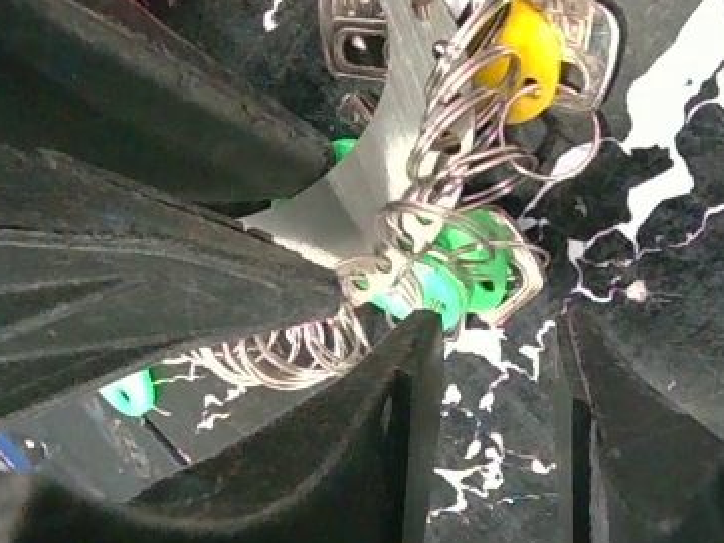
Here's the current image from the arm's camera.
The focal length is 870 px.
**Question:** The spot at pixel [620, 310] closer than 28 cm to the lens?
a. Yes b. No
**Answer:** a. Yes

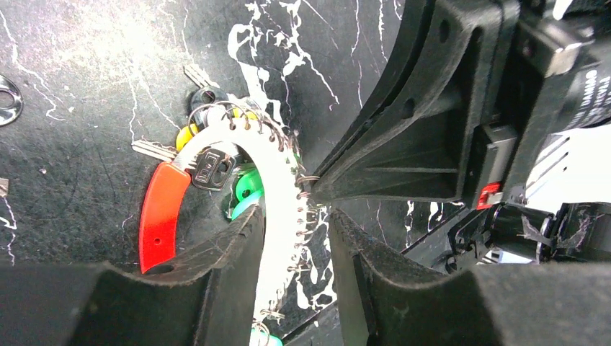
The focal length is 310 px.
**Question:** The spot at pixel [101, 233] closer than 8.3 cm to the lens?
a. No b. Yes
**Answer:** a. No

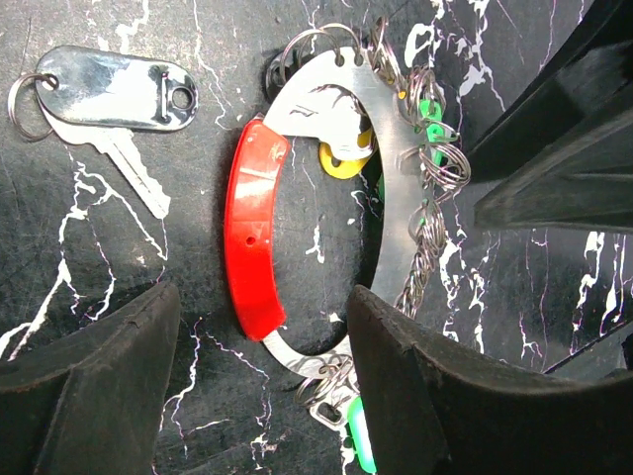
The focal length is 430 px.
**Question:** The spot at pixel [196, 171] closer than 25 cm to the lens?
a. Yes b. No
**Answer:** a. Yes

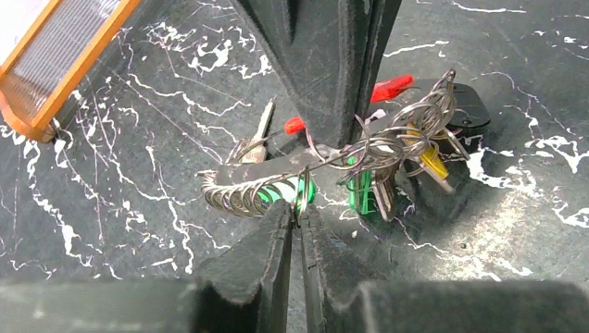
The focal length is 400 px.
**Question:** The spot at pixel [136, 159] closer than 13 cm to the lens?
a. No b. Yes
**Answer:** a. No

